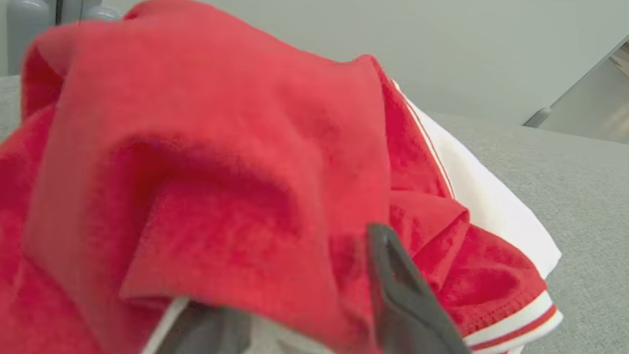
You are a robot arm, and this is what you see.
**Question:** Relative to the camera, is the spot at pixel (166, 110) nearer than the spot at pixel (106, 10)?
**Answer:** Yep

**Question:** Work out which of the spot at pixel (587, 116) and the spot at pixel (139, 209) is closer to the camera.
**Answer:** spot at pixel (139, 209)

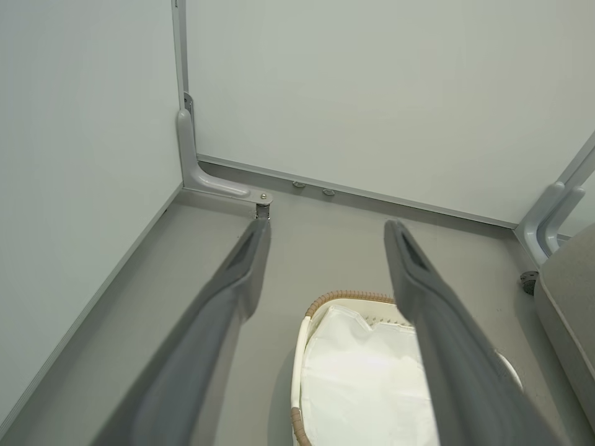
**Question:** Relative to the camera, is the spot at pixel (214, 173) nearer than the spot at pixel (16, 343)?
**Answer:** Nope

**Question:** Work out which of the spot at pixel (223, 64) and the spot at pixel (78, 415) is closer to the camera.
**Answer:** spot at pixel (78, 415)

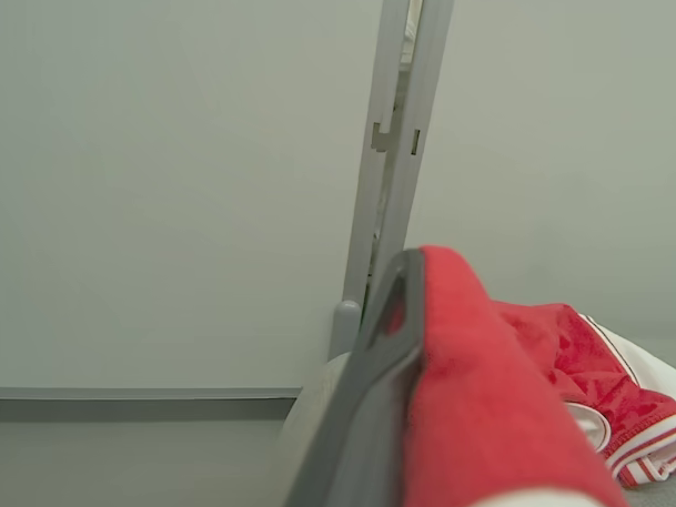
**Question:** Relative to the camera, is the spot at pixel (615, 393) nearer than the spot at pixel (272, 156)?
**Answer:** Yep

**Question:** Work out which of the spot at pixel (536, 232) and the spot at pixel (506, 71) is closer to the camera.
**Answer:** spot at pixel (506, 71)

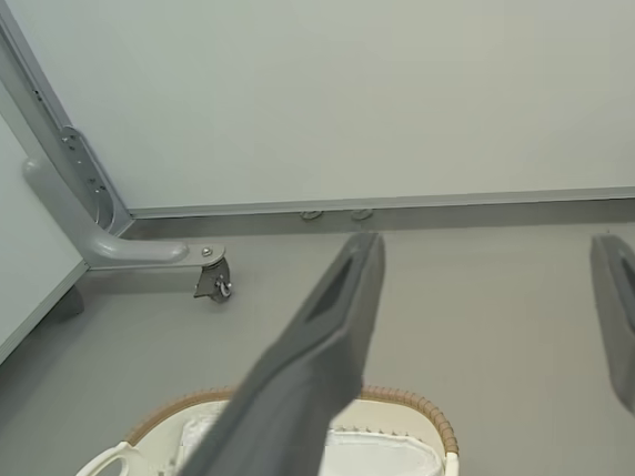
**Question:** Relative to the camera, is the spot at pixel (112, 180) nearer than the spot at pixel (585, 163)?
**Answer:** Nope

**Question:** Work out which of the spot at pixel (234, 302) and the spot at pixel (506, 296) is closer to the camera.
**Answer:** spot at pixel (506, 296)

